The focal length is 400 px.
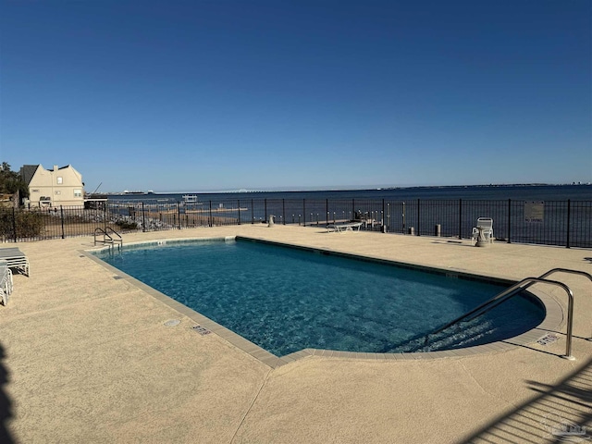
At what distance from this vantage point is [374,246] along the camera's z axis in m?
13.3

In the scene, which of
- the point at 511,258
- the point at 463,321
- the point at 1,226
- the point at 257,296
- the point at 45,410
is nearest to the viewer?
the point at 45,410

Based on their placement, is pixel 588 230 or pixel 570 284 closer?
pixel 570 284

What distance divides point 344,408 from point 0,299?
681 centimetres

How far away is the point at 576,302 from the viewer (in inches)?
250

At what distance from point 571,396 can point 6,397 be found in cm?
512

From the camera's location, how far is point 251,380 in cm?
391

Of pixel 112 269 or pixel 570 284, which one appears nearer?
pixel 570 284

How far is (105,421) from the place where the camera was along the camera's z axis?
332 centimetres

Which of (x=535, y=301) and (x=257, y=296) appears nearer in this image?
(x=535, y=301)

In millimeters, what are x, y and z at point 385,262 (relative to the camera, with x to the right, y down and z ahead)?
(2414, 1088, 10836)

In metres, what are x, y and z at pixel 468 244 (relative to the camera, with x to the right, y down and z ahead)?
(5.71, 0.75, 13.27)

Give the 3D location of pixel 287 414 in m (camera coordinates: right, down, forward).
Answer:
(-0.07, 1.58, 3.29)

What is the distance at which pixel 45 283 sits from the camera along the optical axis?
848cm

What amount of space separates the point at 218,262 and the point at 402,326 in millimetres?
7404

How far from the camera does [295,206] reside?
3113 inches

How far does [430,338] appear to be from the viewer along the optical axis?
6.13 m

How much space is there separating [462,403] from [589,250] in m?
10.5

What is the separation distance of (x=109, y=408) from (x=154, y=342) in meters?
1.57

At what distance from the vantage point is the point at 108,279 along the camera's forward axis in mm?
8852

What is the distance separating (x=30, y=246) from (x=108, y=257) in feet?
11.0

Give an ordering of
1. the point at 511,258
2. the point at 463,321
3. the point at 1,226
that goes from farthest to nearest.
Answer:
the point at 1,226 → the point at 511,258 → the point at 463,321

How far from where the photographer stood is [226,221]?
3412 centimetres
